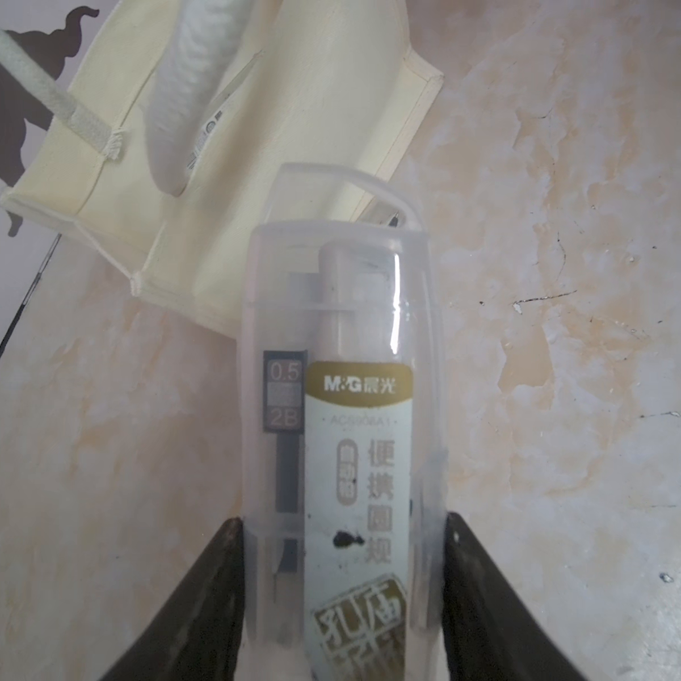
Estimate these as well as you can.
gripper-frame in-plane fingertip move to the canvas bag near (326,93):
left: 0.5 centimeters; up: 10.0 centimeters
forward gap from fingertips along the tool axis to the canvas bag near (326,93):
16.7 centimeters
